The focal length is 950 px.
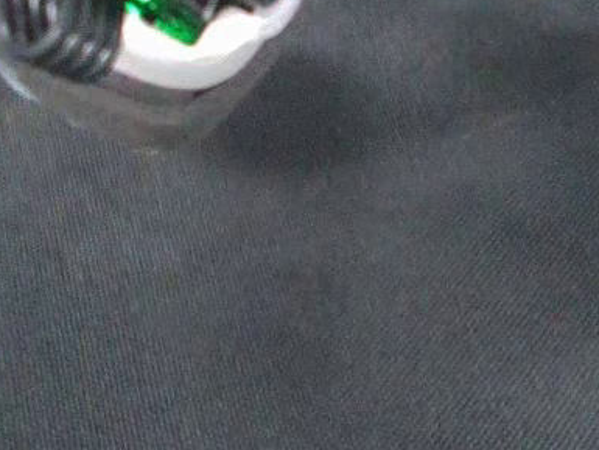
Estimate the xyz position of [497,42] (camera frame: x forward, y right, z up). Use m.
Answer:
(0.164, 0.034, 0.031)

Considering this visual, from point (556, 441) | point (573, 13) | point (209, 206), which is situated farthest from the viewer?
point (573, 13)

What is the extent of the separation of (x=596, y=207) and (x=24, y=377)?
0.087 meters

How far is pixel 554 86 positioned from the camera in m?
0.159

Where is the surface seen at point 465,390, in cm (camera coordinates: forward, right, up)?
(12.8, 2.3, -2.3)

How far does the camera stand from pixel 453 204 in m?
0.145

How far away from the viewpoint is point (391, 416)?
0.414ft

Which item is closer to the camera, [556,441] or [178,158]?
[556,441]

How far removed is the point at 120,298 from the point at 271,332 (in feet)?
0.073

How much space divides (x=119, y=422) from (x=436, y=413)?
0.138 ft

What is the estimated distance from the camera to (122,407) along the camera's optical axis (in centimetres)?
12.7

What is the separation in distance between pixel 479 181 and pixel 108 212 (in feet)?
0.188

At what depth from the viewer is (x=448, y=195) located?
14.6 centimetres

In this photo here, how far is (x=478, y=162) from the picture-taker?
150 millimetres

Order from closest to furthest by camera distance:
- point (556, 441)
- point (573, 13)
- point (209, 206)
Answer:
point (556, 441) < point (209, 206) < point (573, 13)

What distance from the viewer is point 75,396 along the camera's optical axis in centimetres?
12.8

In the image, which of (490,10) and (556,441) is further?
(490,10)

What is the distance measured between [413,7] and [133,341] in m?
0.079

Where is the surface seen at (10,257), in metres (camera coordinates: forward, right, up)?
(0.139, -0.042, -0.005)

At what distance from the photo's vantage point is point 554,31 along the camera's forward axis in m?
0.166

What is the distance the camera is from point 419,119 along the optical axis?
15.5 centimetres

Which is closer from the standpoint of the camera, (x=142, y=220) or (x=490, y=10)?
(x=142, y=220)

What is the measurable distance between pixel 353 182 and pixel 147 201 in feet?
0.104
